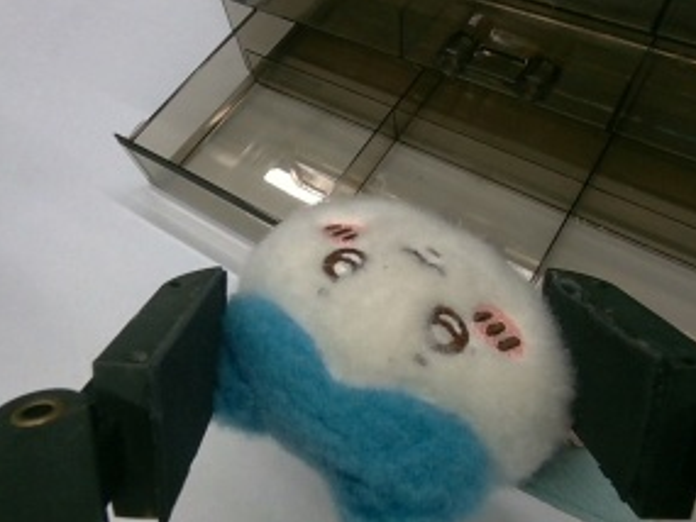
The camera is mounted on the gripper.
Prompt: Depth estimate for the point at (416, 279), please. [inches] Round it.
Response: The camera is 3 inches from the point at (416, 279).

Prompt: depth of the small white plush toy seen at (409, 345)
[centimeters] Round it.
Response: Close to 7 centimeters.

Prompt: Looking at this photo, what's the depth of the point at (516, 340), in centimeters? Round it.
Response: 7 centimeters from the camera.

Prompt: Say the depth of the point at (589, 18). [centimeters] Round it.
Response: It's 13 centimeters away.

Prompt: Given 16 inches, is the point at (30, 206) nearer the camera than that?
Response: yes

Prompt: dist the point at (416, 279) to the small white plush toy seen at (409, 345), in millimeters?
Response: It comes to 10 millimeters.

